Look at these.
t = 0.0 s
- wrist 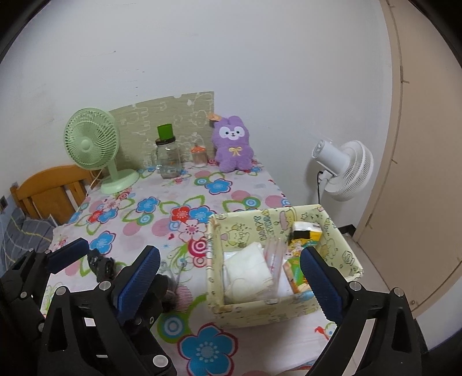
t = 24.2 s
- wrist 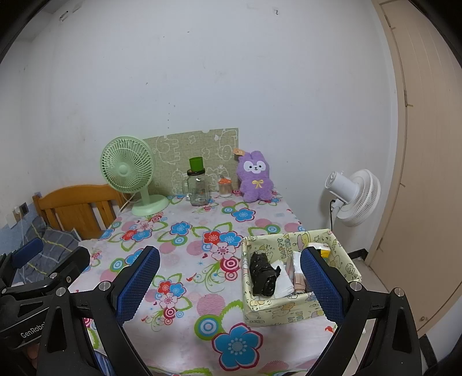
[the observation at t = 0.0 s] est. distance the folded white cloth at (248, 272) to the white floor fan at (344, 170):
64cm
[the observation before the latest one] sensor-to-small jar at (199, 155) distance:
64cm
